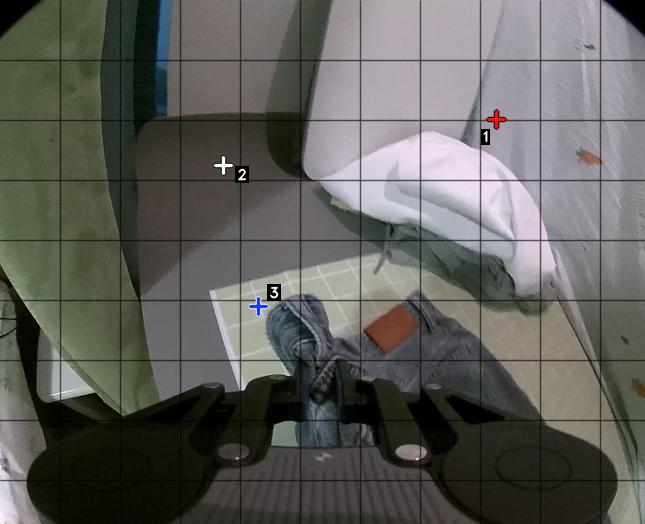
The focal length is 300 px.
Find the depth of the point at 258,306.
353 millimeters
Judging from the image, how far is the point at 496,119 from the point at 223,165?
592 millimeters
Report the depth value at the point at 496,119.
507 millimeters
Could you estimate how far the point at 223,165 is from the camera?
495 millimeters
